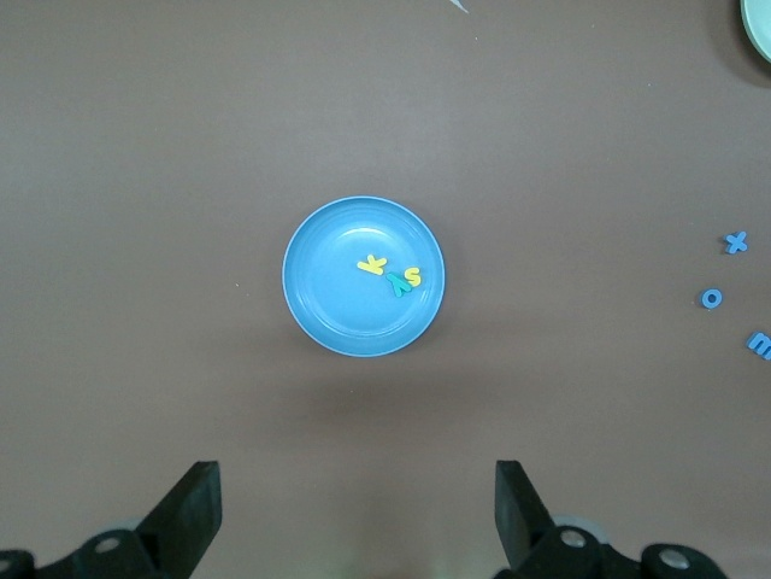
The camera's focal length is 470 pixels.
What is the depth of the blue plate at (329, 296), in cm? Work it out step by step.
Real size ≈ 19.8 cm
Edges: (282, 277), (445, 277)
Size in pixels = 445 − 282 = 163 px
Depth = focal length × real size / size in pixels = 470 × 19.8 / 163 = 57.1 cm
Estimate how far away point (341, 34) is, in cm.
54.4
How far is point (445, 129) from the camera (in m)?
0.56
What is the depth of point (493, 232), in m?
0.58
